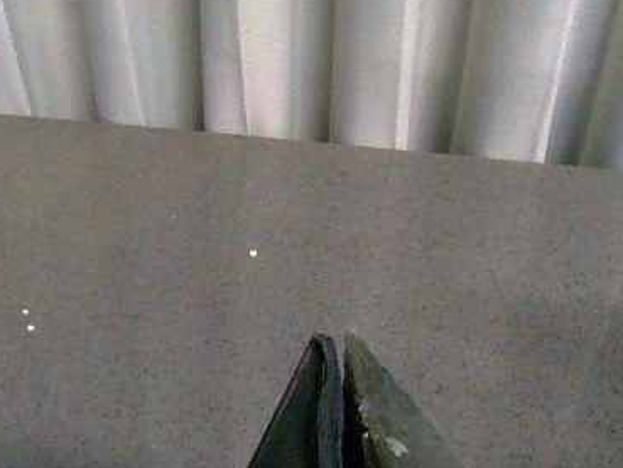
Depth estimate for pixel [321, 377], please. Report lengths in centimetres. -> Around 8.7cm.
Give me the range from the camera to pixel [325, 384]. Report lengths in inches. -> Depth: 3.4in.
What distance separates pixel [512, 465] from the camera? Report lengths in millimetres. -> Its depth is about 376mm.
